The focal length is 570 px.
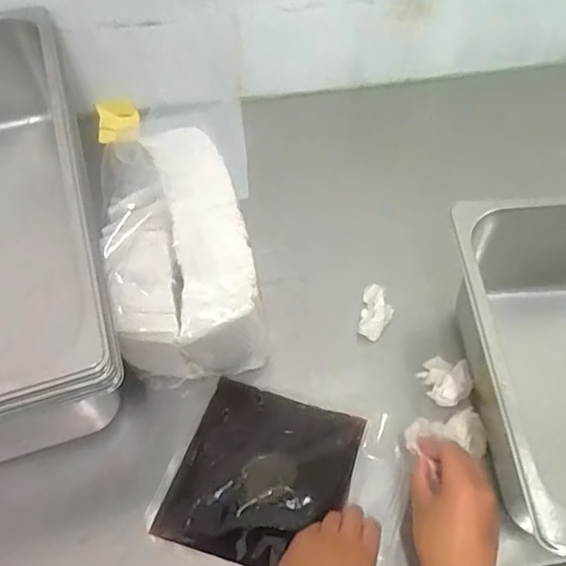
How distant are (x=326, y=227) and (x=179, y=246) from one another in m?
0.278

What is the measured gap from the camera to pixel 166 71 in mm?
833

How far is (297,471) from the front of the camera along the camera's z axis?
55.4 cm

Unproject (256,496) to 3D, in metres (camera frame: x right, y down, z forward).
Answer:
(-0.026, 0.205, 0.543)

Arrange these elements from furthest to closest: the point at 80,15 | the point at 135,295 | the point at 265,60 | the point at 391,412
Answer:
the point at 265,60 > the point at 80,15 > the point at 391,412 > the point at 135,295

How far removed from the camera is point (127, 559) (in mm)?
528

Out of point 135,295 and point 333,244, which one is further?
point 333,244

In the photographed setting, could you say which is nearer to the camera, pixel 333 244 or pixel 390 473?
pixel 390 473

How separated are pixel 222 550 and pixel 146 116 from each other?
0.620 metres

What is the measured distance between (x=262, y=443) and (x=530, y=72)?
2.412 ft

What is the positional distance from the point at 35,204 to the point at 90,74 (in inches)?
8.08

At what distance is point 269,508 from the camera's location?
53.8cm

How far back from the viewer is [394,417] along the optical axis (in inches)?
23.41

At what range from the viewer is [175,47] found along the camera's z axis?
0.806 metres

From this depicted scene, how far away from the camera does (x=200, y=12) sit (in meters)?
0.764

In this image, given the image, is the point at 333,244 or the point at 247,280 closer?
the point at 247,280

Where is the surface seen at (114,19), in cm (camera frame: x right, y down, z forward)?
(-22.4, -35.2, 75.4)

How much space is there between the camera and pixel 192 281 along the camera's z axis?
1.769ft

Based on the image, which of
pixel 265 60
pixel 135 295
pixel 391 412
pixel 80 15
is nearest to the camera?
pixel 135 295

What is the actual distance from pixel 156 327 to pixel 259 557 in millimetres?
231

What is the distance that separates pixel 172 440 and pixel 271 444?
0.347ft

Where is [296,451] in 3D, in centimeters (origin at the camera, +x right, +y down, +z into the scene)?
(1.4, 16.7, 56.3)

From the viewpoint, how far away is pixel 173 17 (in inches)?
30.18
